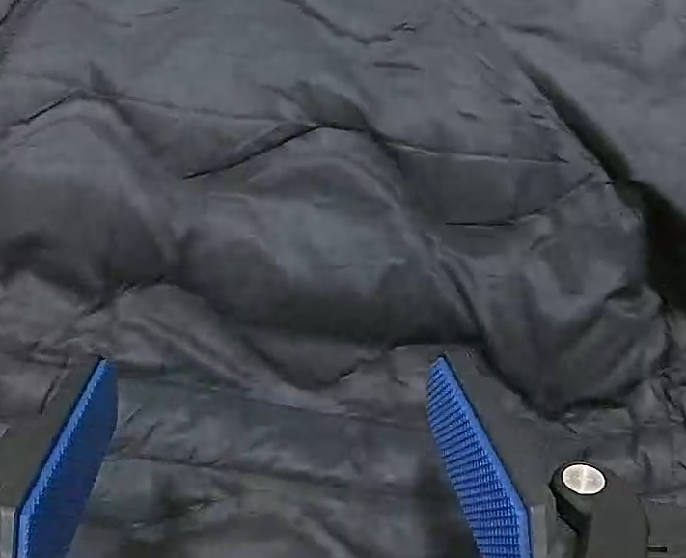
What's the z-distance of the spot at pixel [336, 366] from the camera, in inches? 6.7
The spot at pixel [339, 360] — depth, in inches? 6.7
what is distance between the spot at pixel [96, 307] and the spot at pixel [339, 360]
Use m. 0.078
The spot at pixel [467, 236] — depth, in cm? 17.1
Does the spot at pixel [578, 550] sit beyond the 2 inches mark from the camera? Yes
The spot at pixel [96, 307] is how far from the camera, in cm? 17.7
